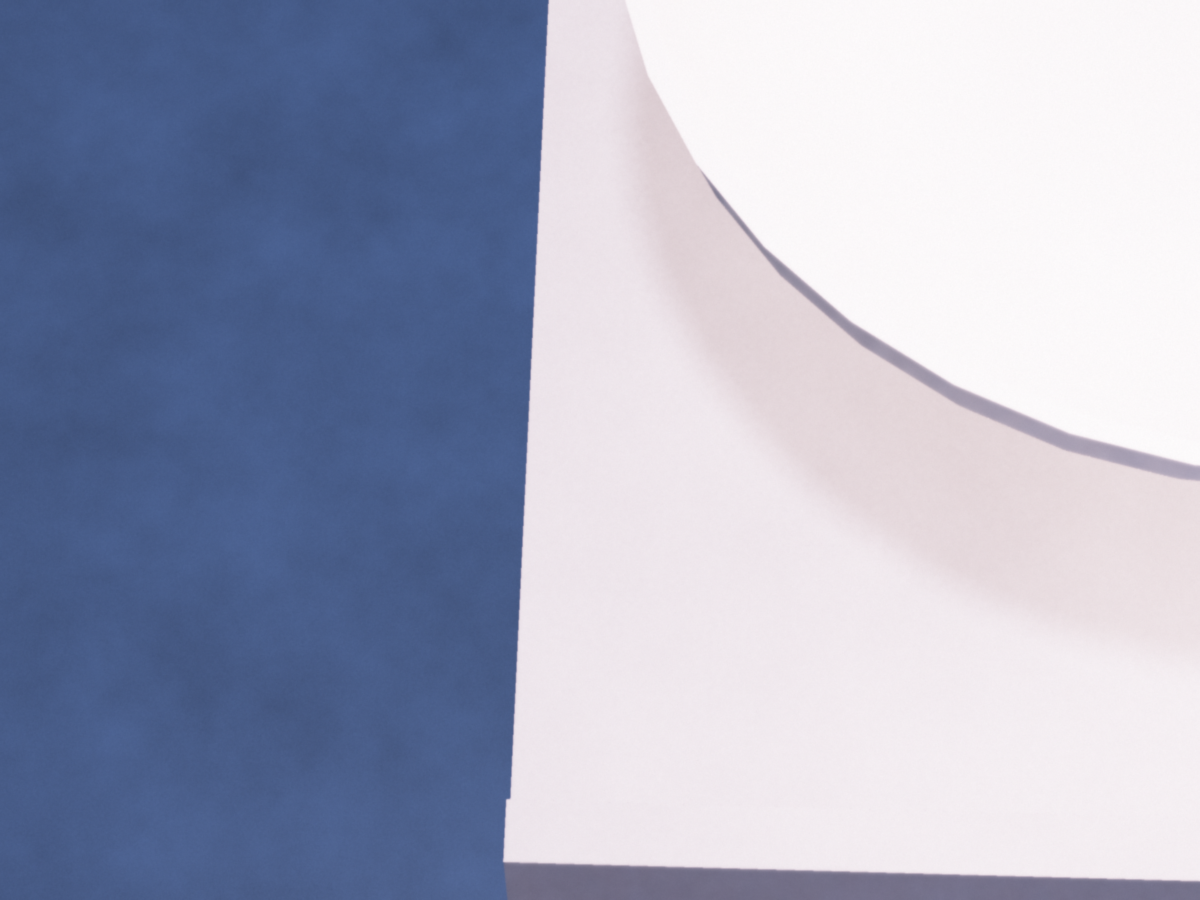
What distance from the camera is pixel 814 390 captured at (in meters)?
0.36

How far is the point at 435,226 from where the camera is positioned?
1.05 m

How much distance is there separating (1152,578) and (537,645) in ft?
0.28

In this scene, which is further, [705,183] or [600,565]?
[705,183]

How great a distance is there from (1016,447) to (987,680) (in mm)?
36

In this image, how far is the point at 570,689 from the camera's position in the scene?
342 millimetres

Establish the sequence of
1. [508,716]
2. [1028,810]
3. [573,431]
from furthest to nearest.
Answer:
[508,716]
[573,431]
[1028,810]

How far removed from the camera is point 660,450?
1.178 feet

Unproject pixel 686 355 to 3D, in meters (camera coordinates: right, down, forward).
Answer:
(0.012, -0.013, 0.366)

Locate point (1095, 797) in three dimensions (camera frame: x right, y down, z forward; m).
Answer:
(0.064, 0.045, 0.335)

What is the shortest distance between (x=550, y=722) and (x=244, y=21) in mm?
804

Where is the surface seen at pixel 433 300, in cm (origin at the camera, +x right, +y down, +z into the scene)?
(-6.7, -6.0, 103.3)

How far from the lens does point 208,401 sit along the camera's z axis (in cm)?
101.2

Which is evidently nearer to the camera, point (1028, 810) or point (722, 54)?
point (1028, 810)

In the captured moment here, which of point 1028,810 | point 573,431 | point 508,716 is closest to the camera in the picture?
point 1028,810

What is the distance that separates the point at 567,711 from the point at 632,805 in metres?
0.02

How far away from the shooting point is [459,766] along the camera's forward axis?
939mm

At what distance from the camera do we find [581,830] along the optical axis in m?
0.33

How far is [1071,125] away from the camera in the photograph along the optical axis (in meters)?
0.38

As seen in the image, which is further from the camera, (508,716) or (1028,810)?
(508,716)

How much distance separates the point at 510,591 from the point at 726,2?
620 mm

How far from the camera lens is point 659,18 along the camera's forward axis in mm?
341

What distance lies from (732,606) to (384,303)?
2.289ft
